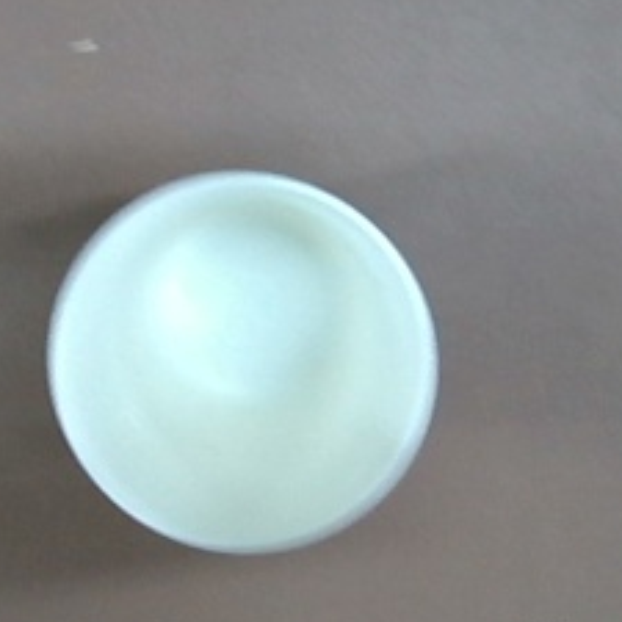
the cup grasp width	0.07 metres.
